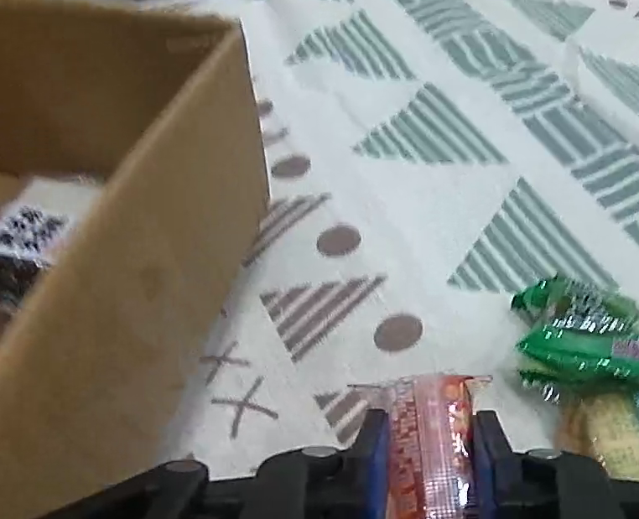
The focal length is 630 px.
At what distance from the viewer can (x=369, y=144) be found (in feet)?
0.954

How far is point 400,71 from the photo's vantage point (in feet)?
1.104

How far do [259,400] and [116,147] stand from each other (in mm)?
109

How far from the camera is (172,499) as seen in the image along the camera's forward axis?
0.279 feet

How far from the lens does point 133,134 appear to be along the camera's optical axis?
0.221 metres

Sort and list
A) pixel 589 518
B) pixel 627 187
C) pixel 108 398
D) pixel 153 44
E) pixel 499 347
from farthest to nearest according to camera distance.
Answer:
pixel 627 187 → pixel 499 347 → pixel 153 44 → pixel 108 398 → pixel 589 518

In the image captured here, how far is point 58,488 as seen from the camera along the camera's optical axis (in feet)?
0.404

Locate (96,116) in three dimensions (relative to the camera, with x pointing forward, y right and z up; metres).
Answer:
(0.221, -0.086, 0.053)

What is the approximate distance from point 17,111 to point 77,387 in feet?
0.514

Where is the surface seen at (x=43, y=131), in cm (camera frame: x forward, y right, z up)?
(23.7, -11.6, 5.2)

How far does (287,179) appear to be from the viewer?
266mm

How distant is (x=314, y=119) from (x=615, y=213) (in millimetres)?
152

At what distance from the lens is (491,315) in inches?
9.07

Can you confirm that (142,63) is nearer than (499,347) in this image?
Yes

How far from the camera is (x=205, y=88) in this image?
16.3cm

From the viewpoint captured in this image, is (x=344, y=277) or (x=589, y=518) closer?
(x=589, y=518)

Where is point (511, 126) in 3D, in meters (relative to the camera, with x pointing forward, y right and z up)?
(0.310, 0.099, 0.071)

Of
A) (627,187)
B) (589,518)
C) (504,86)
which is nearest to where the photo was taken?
(589,518)

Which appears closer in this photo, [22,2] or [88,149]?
[22,2]

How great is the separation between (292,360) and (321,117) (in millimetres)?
134

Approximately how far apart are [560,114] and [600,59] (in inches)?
3.24

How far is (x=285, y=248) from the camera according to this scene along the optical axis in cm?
24.4

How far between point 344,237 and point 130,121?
0.095 metres
